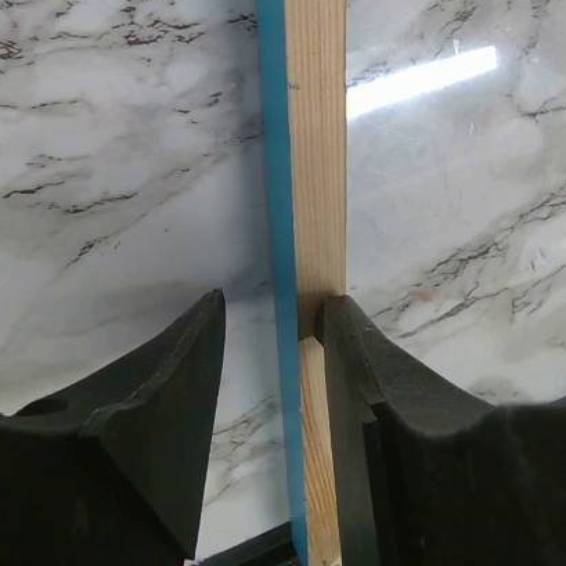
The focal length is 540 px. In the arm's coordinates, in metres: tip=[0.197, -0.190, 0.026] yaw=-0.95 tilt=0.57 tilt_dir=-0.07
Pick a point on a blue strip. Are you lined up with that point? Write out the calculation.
Blue strip: pixel (277, 80)
Where the gripper would land: (259, 280)
Gap right in the picture: about 0.003 m
Gap up in the picture: about 0.061 m
Picture right, in the arm's axes = (cos(yaw), sin(yaw)) = (cos(-0.95), sin(-0.95)) = (0.582, -0.813)
Picture up, in the arm's axes = (-sin(yaw), cos(yaw)) = (0.813, 0.582)
Move = gap right * picture right + gap up * picture up = 0.003 * (0.582, -0.813) + 0.061 * (0.813, 0.582) = (0.051, 0.033) m
New position = tip + move = (0.197, -0.190) + (0.051, 0.033) = (0.248, -0.157) m
Length of the move = sqrt(0.051^2 + 0.033^2) = 0.061 m
Lined up (within 0.02 m)? 0.061 >= 0.02, so no
